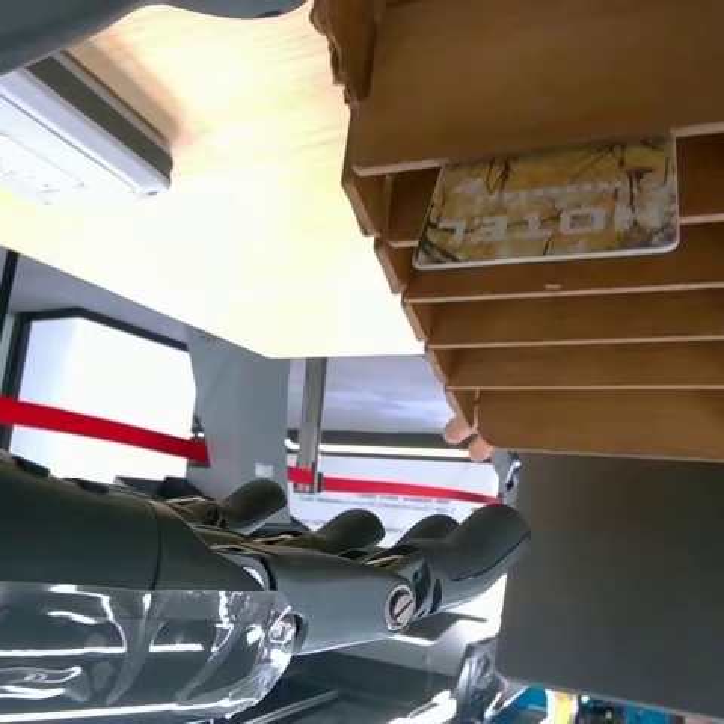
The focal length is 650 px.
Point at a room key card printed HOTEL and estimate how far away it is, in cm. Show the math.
Position in the image: (554, 204)
Endpoints: (427, 211), (678, 194)
Size in the image = sqrt((678 - 427)**2 + (211 - 194)**2) = 252 px
Actual size ~ 5.3 cm
Distance from the camera = focal length * actual size / size in the image = 650 * 5.3 / 252 = 13.7 cm
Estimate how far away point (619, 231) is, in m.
0.129
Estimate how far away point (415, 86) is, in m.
0.169
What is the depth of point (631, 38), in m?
0.147
